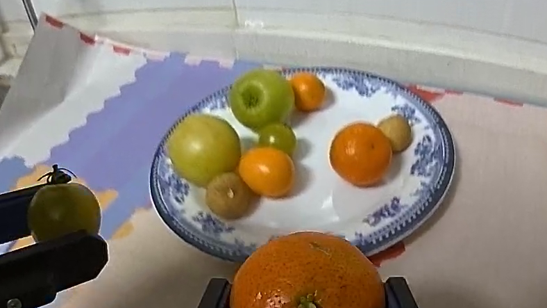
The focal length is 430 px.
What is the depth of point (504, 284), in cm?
21.9
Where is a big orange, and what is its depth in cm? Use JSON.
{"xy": [306, 295], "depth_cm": 9.6}
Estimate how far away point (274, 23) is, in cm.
40.0
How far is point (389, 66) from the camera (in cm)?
36.4
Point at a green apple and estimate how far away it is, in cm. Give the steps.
Position in the image: (259, 98)
Endpoints: (231, 109), (291, 87)
Apparent size = sqrt((291 - 231)**2 + (109 - 87)**2) = 64 px
Real size ~ 4.9 cm
Distance = focal length * real size / apparent size = 430 * 4.9 / 64 = 32.9 cm
